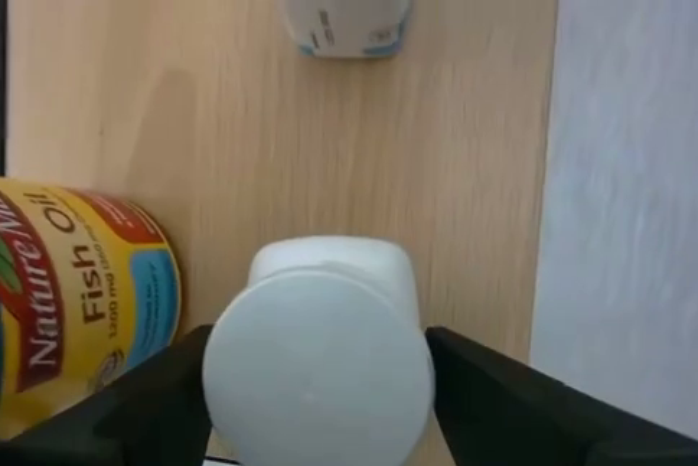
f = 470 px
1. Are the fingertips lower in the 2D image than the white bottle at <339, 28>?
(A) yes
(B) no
(A)
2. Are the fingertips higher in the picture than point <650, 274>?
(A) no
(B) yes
(A)
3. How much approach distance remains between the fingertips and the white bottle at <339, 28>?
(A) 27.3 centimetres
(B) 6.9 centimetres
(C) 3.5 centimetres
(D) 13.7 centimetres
(B)
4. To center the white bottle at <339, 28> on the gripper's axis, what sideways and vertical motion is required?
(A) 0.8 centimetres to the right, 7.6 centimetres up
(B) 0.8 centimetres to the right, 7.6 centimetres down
(A)
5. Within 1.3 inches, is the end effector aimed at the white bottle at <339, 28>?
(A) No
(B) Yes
(A)
